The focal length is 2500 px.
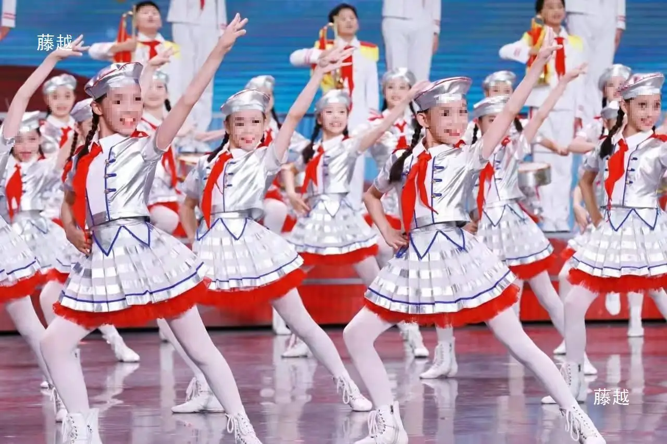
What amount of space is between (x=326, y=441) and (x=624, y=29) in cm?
1043

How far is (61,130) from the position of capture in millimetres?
15891

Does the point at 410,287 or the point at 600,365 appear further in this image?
the point at 600,365

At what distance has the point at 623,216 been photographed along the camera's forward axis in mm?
10797

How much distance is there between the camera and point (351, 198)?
18187 mm

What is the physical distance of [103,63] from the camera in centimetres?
1911

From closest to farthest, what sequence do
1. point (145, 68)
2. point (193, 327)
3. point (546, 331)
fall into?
point (193, 327), point (145, 68), point (546, 331)

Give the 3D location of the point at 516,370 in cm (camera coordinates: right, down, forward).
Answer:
(97, 79, 1329)

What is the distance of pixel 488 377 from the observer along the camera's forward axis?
12922 millimetres

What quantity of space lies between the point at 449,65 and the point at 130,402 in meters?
8.31

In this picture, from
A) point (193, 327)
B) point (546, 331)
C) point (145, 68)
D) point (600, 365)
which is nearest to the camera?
point (193, 327)

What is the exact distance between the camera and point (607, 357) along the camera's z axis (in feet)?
47.3

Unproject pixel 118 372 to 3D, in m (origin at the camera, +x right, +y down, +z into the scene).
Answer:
(-1.18, 0.83, 13.76)

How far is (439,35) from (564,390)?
10.8 metres

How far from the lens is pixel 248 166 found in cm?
1113

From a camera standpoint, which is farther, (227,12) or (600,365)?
(227,12)

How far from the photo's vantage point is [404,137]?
15875 mm

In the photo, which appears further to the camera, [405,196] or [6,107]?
[6,107]

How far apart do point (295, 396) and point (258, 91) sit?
1540mm

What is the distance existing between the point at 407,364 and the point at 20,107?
4675mm

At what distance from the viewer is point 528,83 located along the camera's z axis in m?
8.58

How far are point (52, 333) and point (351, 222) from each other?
5.90 metres

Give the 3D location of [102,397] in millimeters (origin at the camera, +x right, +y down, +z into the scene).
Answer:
(-1102, 839, 11930)
